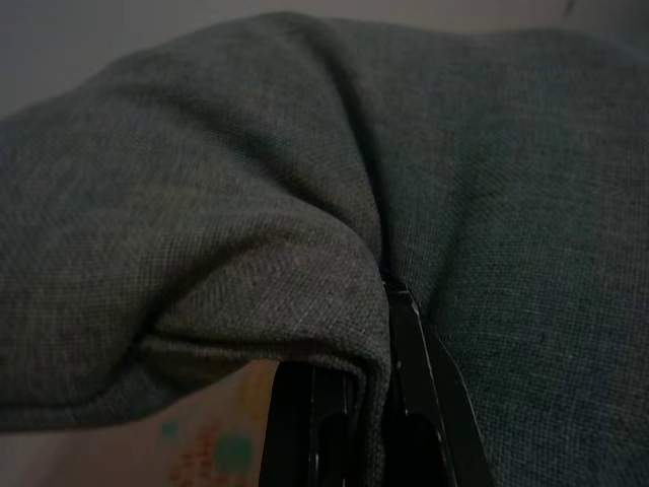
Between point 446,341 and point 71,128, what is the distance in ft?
0.280

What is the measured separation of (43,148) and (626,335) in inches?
4.42

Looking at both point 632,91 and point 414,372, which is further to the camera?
point 632,91

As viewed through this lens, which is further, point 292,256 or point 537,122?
point 537,122

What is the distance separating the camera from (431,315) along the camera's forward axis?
0.092 m

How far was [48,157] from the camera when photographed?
72 mm

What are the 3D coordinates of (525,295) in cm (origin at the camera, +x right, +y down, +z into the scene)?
(4.0, 1.1, 8.4)

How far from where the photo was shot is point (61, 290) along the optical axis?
57 mm

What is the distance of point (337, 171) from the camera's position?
0.093m

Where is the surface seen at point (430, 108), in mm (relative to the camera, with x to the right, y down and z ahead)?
(28, -37, 114)

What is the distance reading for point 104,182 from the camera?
6.9 cm

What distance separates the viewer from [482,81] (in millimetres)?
119

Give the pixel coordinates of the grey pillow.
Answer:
[305,204]

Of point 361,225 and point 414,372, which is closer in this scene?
point 414,372

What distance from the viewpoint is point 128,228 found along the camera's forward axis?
62 millimetres

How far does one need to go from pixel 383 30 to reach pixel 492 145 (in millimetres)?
52

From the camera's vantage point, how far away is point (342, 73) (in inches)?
4.33
